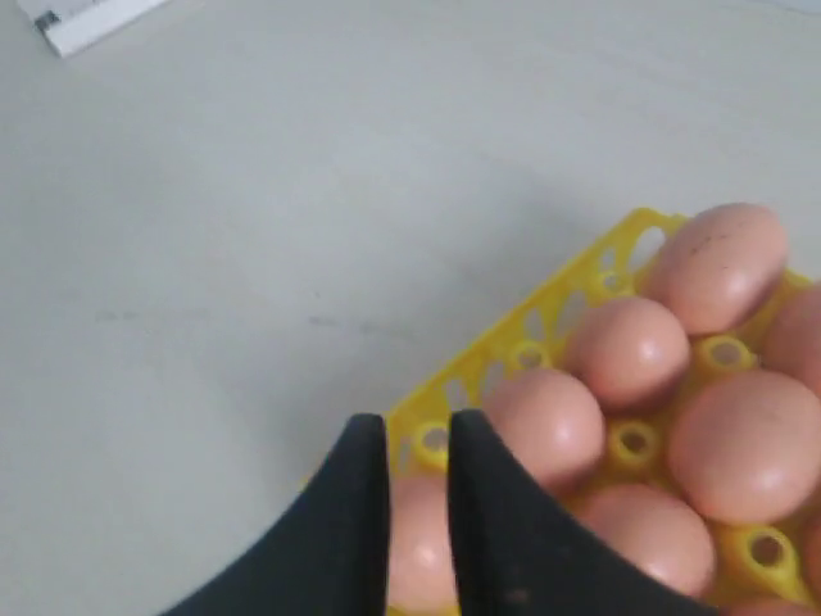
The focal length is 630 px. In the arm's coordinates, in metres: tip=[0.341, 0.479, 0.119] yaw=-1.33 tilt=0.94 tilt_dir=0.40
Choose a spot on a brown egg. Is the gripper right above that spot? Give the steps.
Brown egg: at (745, 452)
Where the gripper would land: (481, 574)
Offset right in the image ≈ 0.082 m
Offset up in the image ≈ 0.021 m
Image right, in the arm's axes = (cos(yaw), sin(yaw)) = (cos(-1.33), sin(-1.33)) = (0.238, -0.971)
Image up, in the arm's axes = (-sin(yaw), cos(yaw)) = (0.971, 0.238)
Move = offset right × image right + offset up × image up = 0.082 × (0.238, -0.971) + 0.021 × (0.971, 0.238) = (0.040, -0.075) m
Goal = tip + move = (0.341, 0.479) + (0.040, -0.075) = (0.381, 0.404) m
Distance to move = √(0.040² + (-0.075)²) = 0.085 m
Lined up (within 0.02 m)? 0.085 ≥ 0.02, so no
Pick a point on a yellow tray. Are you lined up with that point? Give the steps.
Yellow tray: at (760, 564)
Where the gripper would land: (481, 574)
Offset right in the image ≈ 0.084 m
Offset up in the image ≈ -0.005 m
Image right, in the arm's axes = (cos(yaw), sin(yaw)) = (cos(-1.33), sin(-1.33)) = (0.238, -0.971)
Image up, in the arm's axes = (-sin(yaw), cos(yaw)) = (0.971, 0.238)
Move = offset right × image right + offset up × image up = 0.084 × (0.238, -0.971) + (-0.005) × (0.971, 0.238) = (0.015, -0.083) m
Goal = tip + move = (0.341, 0.479) + (0.015, -0.083) = (0.356, 0.396) m
Distance to move = √(0.015² + (-0.083)²) = 0.084 m
Lined up (within 0.02 m)? 0.084 ≥ 0.02, so no
